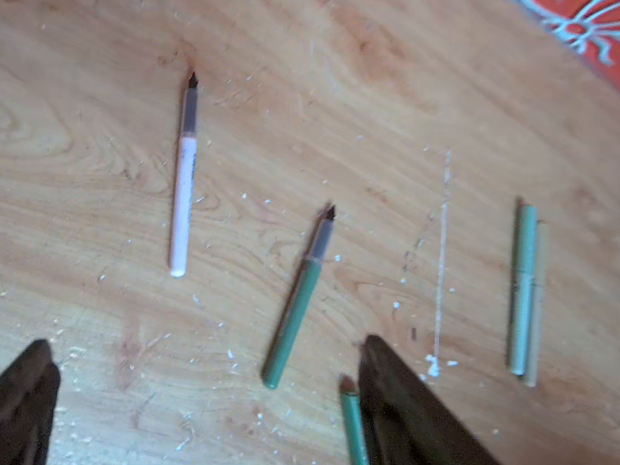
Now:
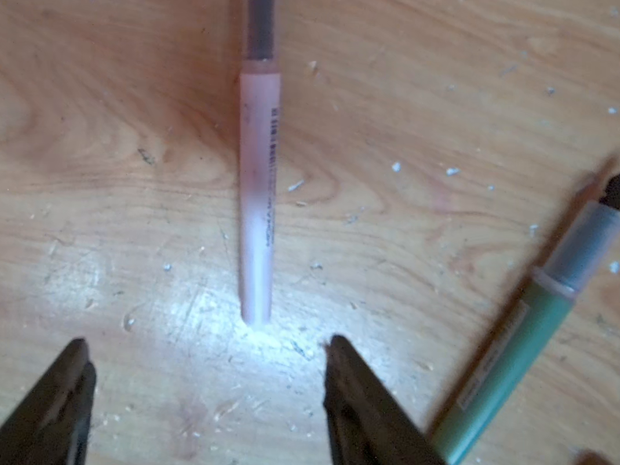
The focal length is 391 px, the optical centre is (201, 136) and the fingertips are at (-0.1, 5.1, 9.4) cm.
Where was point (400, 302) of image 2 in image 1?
[248, 272]
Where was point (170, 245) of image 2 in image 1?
[132, 227]
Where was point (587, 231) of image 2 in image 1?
[323, 234]
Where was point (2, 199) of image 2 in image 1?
[39, 188]
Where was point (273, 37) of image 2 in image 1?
[195, 123]
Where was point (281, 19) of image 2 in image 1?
[199, 118]
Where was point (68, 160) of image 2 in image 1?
[85, 170]
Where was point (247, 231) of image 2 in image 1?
[177, 218]
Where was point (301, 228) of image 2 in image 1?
[200, 223]
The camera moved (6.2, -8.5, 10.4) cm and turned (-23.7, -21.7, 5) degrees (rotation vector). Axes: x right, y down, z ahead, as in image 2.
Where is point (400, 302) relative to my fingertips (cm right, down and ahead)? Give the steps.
In image 1: (248, 272)
Lens distortion: small
Without the rotation = (248, 272) rotated by (23.7, 21.7, -5) degrees = (414, 98)
Shift in y = 98 - 302 = -204 px
Pixels from centre = 98 - 136 = -38 px
Depth = (focal length · move down - pixels from centre · move ahead) / shift = (391 · (-8.5) - (-38) · 10.4) / (-204) = (-3323.5 - (-395.2)) / (-204) = -2928.3 / (-204) = 14.4 cm
Right of the camera ≈ 7.4 cm
Down from the camera ≈ 5.7 cm
From the fingertips = (right, down, depth) - fingertips = (7.4, 5.7, 14.4) - (-0.1, 5.1, 9.4) = (7.5, 0.6, 5.0) cm
Would the fingertips close on that exact spot? no
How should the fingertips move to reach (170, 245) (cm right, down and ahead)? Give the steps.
In image 1: (132, 227)
Lens distortion: small
Without the rotation = (132, 227) rotated by (23.7, 21.7, -5) degrees = (285, 60)
Shift in y = 60 - 245 = -185 px
Pixels from centre = 60 - 136 = -76 px
Depth = (focal length · move down - pixels from centre · move ahead) / shift = (391 · (-8.5) - (-76) · 10.4) / (-185) = (-3323.5 - (-790.4)) / (-185) = -2533.1 / (-185) = 13.7 cm
Right of the camera ≈ -1.1 cm
Down from the camera ≈ 3.6 cm
From the fingertips = (right, down, depth) - fingertips = (-1.1, 3.6, 13.7) - (-0.1, 5.1, 9.4) = (-1.0, -1.5, 4.3) cm
Would the fingertips close on that exact spot? no
